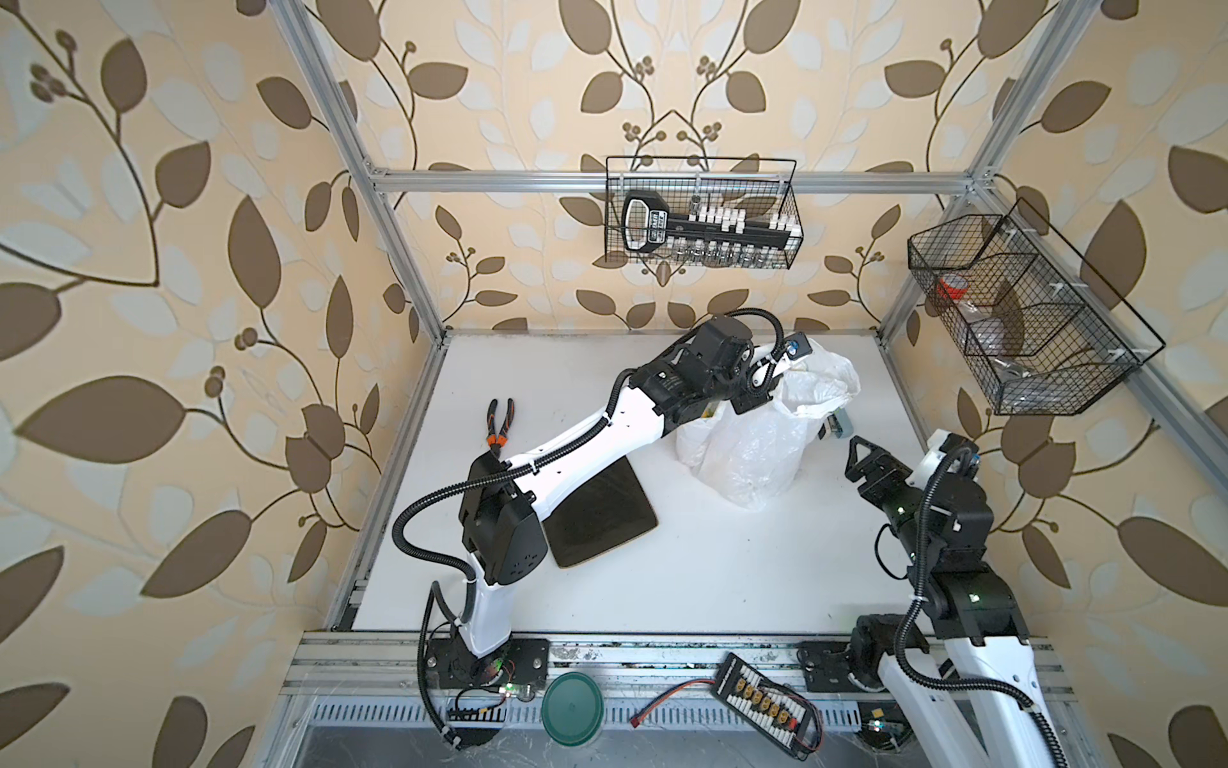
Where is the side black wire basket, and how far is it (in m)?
(1040, 336), 0.748 m
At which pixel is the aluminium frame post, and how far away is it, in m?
(312, 51), 0.768 m
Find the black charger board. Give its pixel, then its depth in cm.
(779, 716), 69.6 cm
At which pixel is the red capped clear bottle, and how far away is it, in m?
(953, 285), 0.895 m
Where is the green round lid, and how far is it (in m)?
(572, 703), 0.631 m
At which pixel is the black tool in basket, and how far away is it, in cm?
(648, 226), 86.6 cm
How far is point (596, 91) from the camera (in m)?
0.83
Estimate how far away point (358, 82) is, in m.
0.82
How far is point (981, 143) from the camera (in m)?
0.89
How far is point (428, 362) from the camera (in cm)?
124.5
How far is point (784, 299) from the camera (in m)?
1.19
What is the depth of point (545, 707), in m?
0.63
